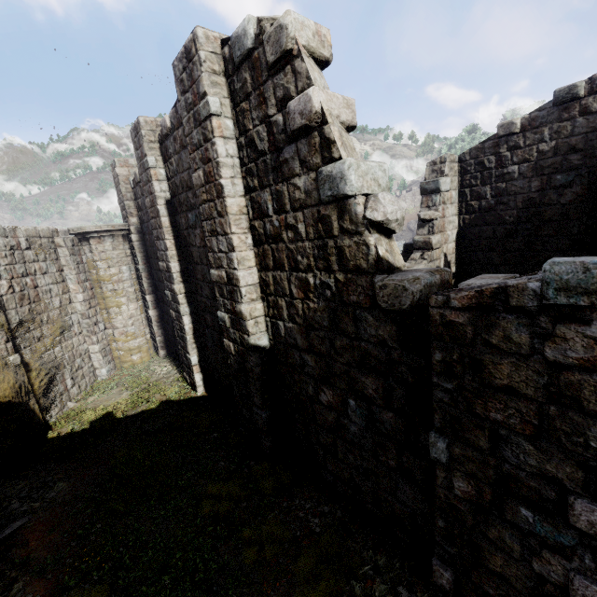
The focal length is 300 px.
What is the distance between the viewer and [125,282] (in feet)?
42.2

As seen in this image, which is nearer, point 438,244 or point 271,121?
point 271,121

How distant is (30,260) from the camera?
32.0 feet

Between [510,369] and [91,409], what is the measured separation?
1216cm

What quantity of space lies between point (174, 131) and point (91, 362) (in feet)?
32.5

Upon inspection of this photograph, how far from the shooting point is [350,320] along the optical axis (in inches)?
166

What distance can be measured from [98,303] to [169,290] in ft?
17.1

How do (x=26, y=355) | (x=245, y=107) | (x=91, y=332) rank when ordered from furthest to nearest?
(x=91, y=332) > (x=26, y=355) > (x=245, y=107)

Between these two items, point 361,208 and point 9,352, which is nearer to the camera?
point 361,208

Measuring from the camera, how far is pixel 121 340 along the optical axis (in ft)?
42.7

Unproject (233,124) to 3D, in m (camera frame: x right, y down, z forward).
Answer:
(-1.16, -3.11, 5.34)

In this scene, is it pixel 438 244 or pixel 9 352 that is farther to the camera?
pixel 438 244

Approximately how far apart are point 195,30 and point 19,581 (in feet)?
31.5

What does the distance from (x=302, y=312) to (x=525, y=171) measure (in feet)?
31.8

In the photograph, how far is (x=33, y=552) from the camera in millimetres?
5363

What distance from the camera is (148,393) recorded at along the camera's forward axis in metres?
10.7

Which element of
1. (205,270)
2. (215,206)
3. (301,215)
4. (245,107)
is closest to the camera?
(301,215)

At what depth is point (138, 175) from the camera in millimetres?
11055

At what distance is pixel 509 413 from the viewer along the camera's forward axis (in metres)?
2.48

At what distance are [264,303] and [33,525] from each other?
21.3ft

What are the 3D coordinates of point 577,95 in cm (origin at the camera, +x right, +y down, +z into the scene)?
(783, -569, 837)

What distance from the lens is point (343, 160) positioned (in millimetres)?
3639

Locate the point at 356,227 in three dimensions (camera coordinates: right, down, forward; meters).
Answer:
(0.73, -0.90, 3.76)
